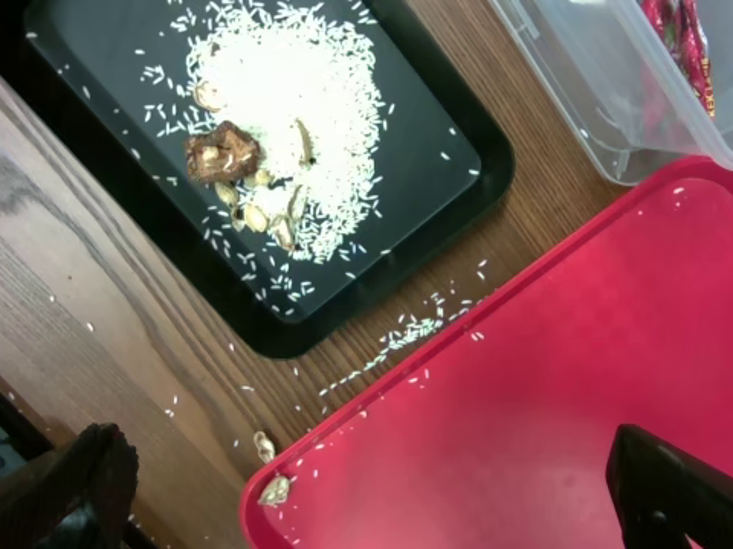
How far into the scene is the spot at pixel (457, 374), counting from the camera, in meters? Depth: 0.334 meters.
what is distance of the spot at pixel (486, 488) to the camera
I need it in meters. 0.351 meters.
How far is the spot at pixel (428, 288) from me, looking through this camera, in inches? Depth: 12.8 inches.
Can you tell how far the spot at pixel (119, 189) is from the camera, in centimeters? Looks like 30.0 centimeters.
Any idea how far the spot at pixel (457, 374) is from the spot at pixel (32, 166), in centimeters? Best guess: 30.4 centimeters.
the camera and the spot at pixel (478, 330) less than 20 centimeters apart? no
